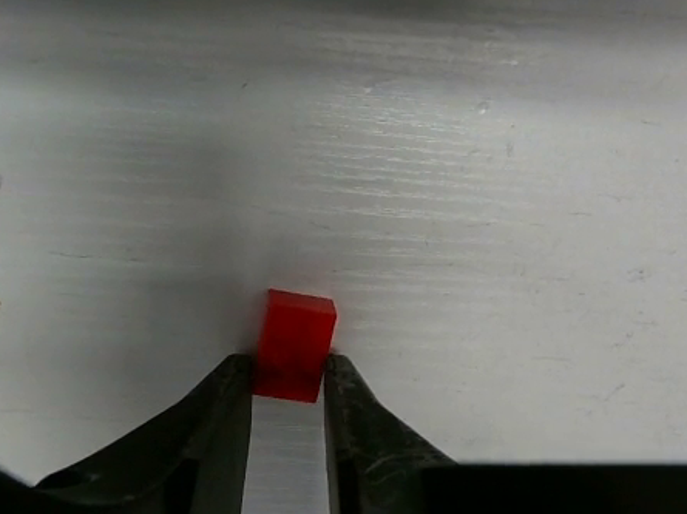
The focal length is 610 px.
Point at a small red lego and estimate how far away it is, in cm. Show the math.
Pixel: (297, 332)
Edge pixels: (284, 396), (304, 295)
Span in the image = √((304 - 284)² + (396 - 295)²) = 103 px
Physical span ≈ 2.5 cm
Distance from the camera = focal length × physical span / span in the image = 610 × 2.5 / 103 = 14.8 cm
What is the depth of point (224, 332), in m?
0.147
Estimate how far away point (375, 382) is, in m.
0.155
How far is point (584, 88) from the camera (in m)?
0.132
